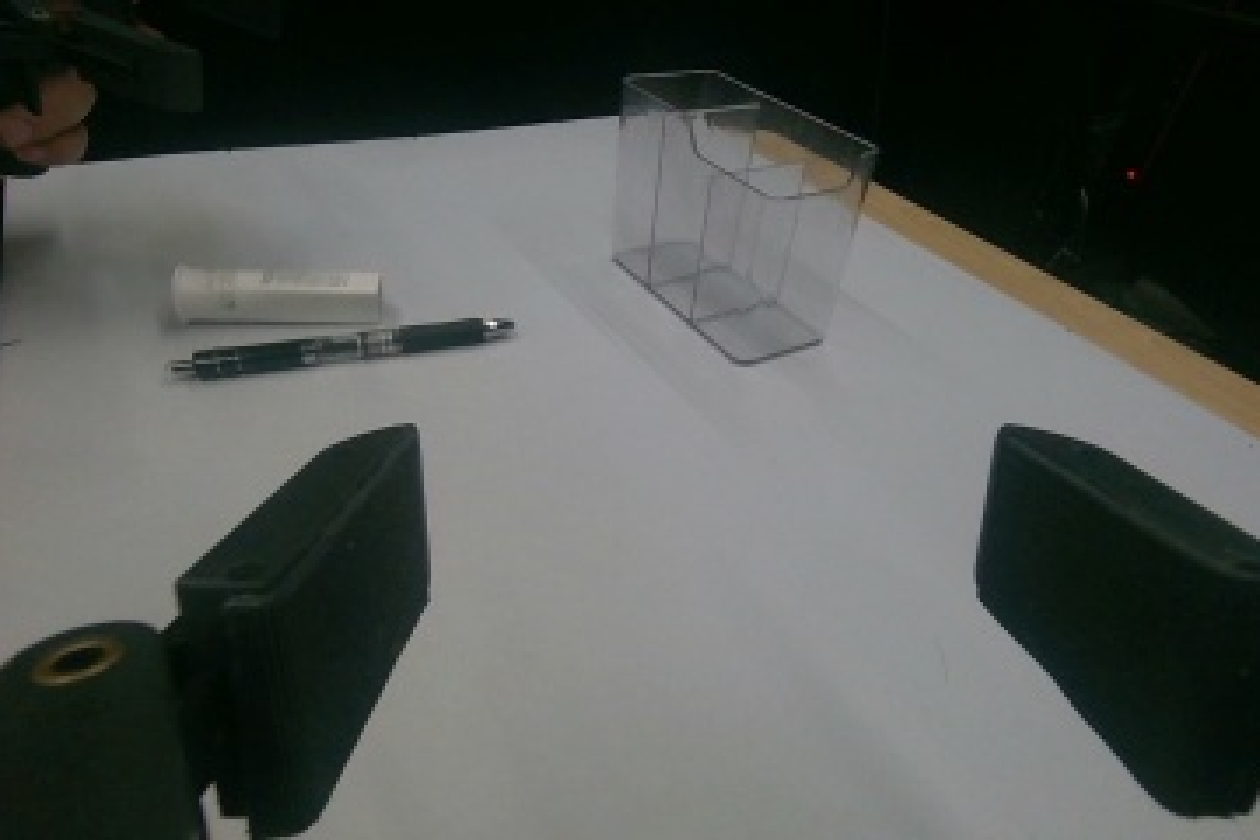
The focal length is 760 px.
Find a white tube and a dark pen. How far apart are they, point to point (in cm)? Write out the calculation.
White tube: pixel (250, 295), depth ≈ 35.0 cm
Dark pen: pixel (222, 362), depth ≈ 32.5 cm
Offset in the image plane ≈ 3.3 cm
Depth offset = 35.0 − 32.5 = 2.5 cm
Total distance = √(offset in the image plane² + depth offset²) = √(3.3² + 2.5²) = 4.1 cm
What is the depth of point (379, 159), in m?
0.536
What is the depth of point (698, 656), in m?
0.241
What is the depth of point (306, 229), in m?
0.442
